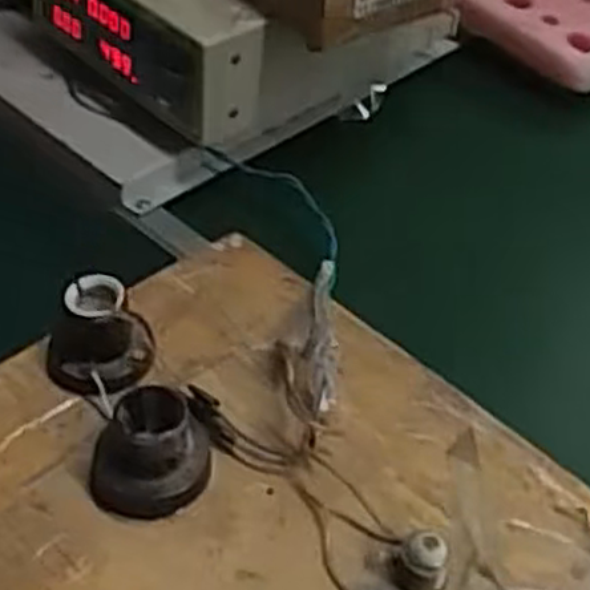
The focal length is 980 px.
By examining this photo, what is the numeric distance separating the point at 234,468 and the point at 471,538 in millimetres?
130

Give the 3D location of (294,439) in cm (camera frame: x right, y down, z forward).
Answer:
(0.0, 8.0, 55.2)

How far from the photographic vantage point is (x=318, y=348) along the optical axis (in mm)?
571

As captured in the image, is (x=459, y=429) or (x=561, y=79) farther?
(x=561, y=79)

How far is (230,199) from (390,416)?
23.8 cm

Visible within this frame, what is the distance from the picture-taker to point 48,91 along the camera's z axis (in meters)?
0.77

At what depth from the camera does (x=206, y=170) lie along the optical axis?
2.410ft

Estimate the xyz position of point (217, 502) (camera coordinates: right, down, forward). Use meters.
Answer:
(-0.040, 0.107, 0.517)

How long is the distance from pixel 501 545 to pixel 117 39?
44.7 centimetres

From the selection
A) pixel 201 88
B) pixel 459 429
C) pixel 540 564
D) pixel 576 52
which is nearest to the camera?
pixel 540 564

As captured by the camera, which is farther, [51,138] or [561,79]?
[561,79]

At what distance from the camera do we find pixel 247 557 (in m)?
0.50

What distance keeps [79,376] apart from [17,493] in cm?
7.4

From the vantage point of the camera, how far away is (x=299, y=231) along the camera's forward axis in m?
0.71

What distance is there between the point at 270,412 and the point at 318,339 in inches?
1.97

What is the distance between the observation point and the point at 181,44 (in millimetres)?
659

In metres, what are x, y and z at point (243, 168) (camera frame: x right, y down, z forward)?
(-0.037, -0.093, 0.718)

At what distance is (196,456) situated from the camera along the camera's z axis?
1.718 ft

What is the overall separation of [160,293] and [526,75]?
1.424ft

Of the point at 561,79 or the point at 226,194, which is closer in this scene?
the point at 226,194

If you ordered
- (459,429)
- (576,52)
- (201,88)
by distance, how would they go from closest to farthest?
(459,429)
(201,88)
(576,52)

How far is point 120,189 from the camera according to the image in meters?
0.70

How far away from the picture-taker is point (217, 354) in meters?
0.60
